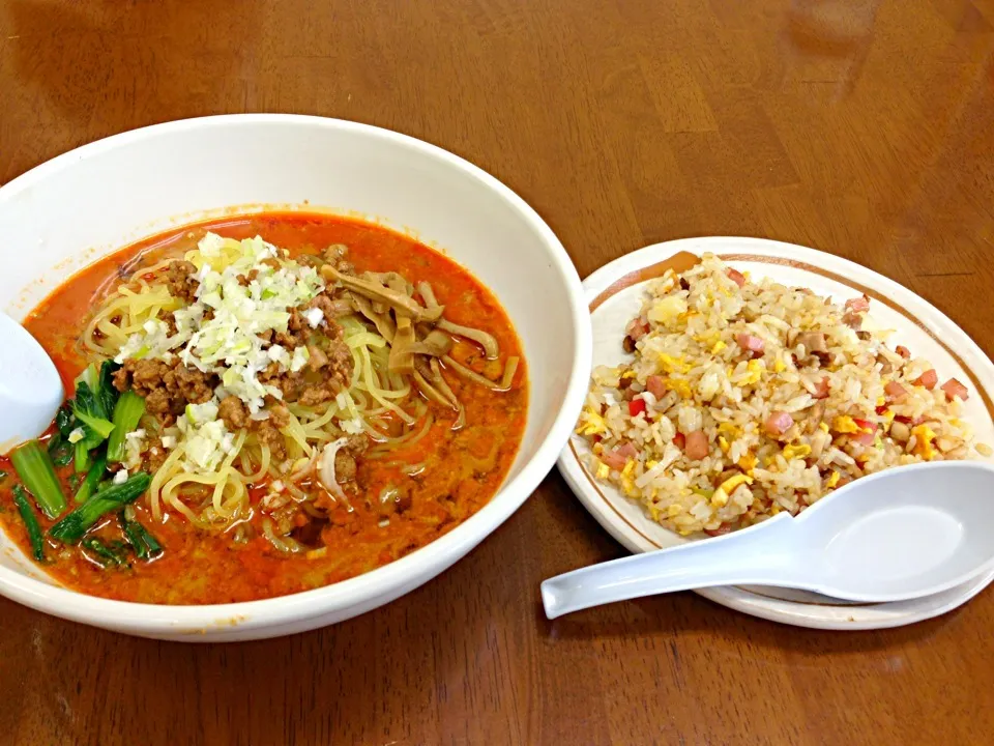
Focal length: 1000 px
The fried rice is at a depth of 40 centimetres.
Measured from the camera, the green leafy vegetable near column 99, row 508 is 35 centimetres away.
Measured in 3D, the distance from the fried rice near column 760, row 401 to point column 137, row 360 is 24 centimetres.
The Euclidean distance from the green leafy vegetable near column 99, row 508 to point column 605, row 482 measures 19 centimetres.
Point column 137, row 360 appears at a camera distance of 37 centimetres.
